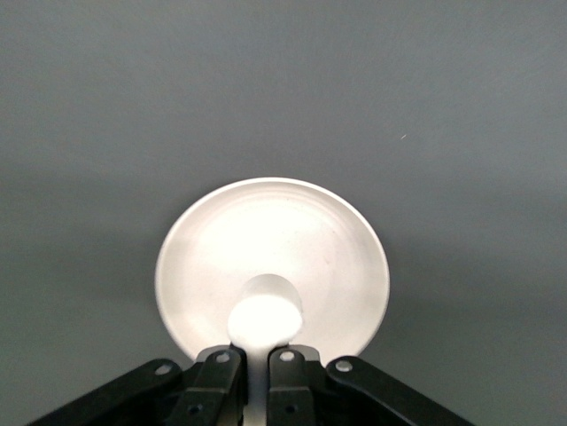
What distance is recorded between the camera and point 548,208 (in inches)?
12.02

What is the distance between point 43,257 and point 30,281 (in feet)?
0.096

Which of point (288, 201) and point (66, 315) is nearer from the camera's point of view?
point (288, 201)

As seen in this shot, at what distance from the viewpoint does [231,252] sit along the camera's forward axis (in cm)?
30.6

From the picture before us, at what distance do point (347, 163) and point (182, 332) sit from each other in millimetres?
209

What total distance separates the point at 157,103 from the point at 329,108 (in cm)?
13.9

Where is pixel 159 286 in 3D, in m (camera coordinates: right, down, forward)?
(-0.109, 0.059, 0.293)

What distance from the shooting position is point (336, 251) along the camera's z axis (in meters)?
0.308

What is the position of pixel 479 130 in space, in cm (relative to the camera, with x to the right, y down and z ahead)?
(16.2, -7.2, 28.6)

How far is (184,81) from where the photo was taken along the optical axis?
0.272m

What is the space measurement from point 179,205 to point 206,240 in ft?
0.131

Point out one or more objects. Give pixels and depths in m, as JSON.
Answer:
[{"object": "bun", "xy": [265, 316], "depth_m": 0.132}, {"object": "plate", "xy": [270, 257], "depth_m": 0.309}]

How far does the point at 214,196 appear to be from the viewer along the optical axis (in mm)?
277

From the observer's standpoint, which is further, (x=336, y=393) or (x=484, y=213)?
(x=484, y=213)

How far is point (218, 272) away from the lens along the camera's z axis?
0.310 m

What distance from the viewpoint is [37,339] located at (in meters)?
0.335

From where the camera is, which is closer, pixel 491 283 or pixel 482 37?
pixel 482 37

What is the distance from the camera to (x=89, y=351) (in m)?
0.340
